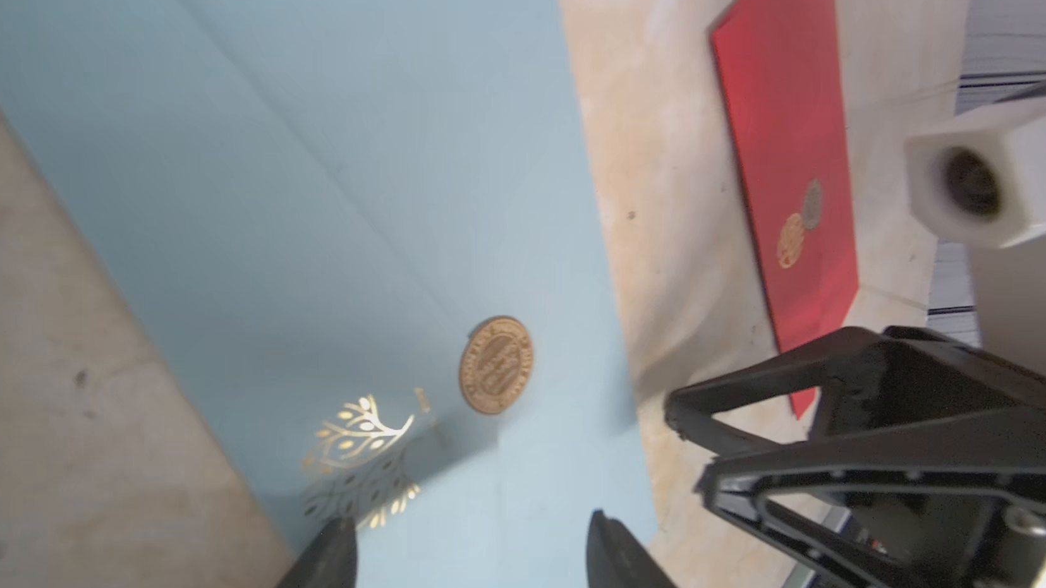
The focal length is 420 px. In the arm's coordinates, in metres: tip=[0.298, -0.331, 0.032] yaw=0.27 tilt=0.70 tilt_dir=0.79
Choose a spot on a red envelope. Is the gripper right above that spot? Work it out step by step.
Red envelope: at (778, 36)
Where the gripper would land: (428, 499)
Error right in the image ≈ 0.162 m
Error up in the image ≈ 0.136 m
Image right, in the arm's axes = (cos(yaw), sin(yaw)) = (cos(0.27), sin(0.27)) = (0.964, 0.267)
Image up, in the arm's axes = (-sin(yaw), cos(yaw)) = (-0.267, 0.964)
Move = error right · image right + error up · image up = 0.162 · (0.964, 0.267) + 0.136 · (-0.267, 0.964) = (0.120, 0.174) m
New position = tip + move = (0.298, -0.331) + (0.120, 0.174) = (0.418, -0.157) m
Length of the move = √(0.120² + 0.174²) = 0.211 m
Lined up (within 0.02 m)? 0.211 ≥ 0.02, so no
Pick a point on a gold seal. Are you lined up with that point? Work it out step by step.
Gold seal: at (495, 362)
Where the gripper would land: (428, 499)
Error right in the image ≈ 0.020 m
Error up in the image ≈ 0.030 m
Image right, in the arm's axes = (cos(yaw), sin(yaw)) = (cos(0.27), sin(0.27)) = (0.964, 0.267)
Image up, in the arm's axes = (-sin(yaw), cos(yaw)) = (-0.267, 0.964)
Move = error right · image right + error up · image up = 0.020 · (0.964, 0.267) + 0.030 · (-0.267, 0.964) = (0.011, 0.034) m
New position = tip + move = (0.298, -0.331) + (0.011, 0.034) = (0.309, -0.297) m
Length of the move = √(0.011² + 0.034²) = 0.036 m
Lined up (within 0.02 m)? 0.036 ≥ 0.02, so no
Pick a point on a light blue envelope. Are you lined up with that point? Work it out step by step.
Light blue envelope: at (277, 78)
Where the gripper would land: (428, 499)
Error right in the image ≈ -0.032 m
Error up in the image ≈ 0.088 m
Image right, in the arm's axes = (cos(yaw), sin(yaw)) = (cos(0.27), sin(0.27)) = (0.964, 0.267)
Image up, in the arm's axes = (-sin(yaw), cos(yaw)) = (-0.267, 0.964)
Move = error right · image right + error up · image up = -0.032 · (0.964, 0.267) + 0.088 · (-0.267, 0.964) = (-0.054, 0.076) m
New position = tip + move = (0.298, -0.331) + (-0.054, 0.076) = (0.244, -0.255) m
Length of the move = √((-0.054)² + 0.076²) = 0.093 m
Lined up (within 0.02 m)? 0.093 ≥ 0.02, so no
